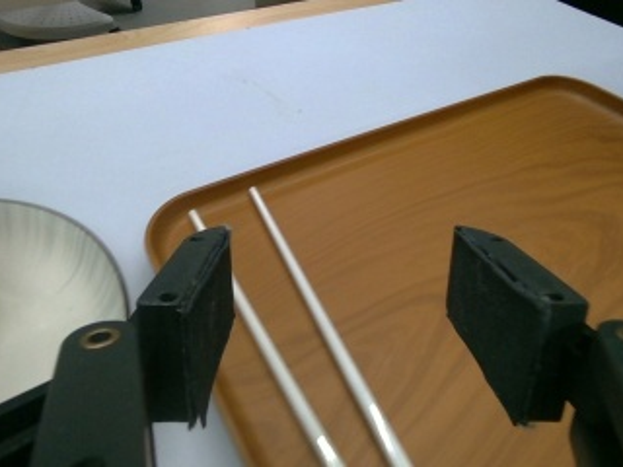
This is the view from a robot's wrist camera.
Input: Who is nearer to the camera, the point at 302,306 or the point at 8,448?
Output: The point at 8,448.
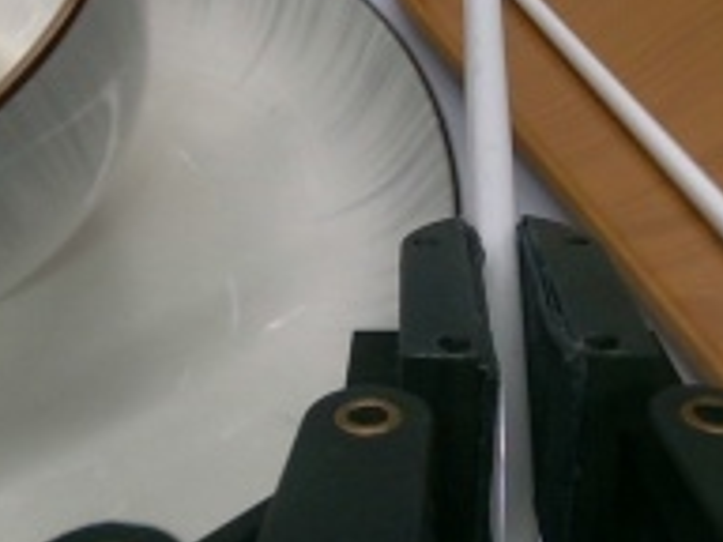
Input: Who is nearer to the camera, the point at 363,472 or the point at 24,525?
Output: The point at 363,472.
